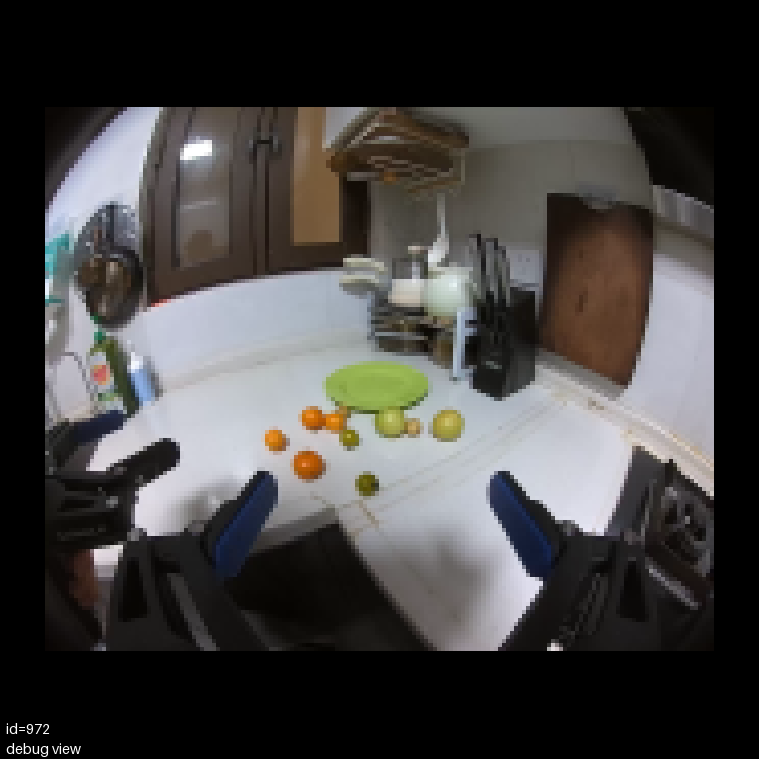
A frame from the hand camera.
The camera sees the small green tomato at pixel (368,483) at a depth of 30.2 cm.
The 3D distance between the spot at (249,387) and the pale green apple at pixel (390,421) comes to 38.8 cm.
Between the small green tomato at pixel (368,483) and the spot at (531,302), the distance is 46.3 cm.
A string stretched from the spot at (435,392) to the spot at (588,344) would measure 37.1 cm.
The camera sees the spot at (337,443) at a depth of 39.7 cm.
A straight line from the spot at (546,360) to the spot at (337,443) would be 54.2 cm long.
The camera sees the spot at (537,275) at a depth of 50.2 cm.
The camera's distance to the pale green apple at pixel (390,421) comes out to 38.9 cm.
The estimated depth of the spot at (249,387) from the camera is 56.9 cm.
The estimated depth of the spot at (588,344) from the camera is 42.1 cm.
